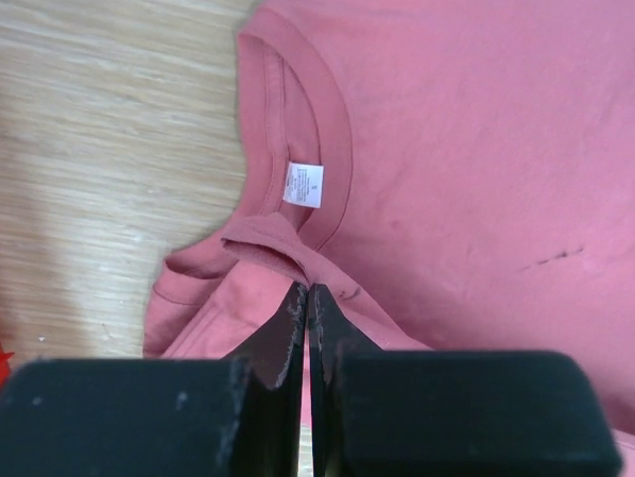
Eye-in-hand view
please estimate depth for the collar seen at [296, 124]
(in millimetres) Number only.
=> 267
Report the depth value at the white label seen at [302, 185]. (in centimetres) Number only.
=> 25.9
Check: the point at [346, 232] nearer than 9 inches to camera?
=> no
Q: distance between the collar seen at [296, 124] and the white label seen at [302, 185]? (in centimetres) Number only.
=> 4.0
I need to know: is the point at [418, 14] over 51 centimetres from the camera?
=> no
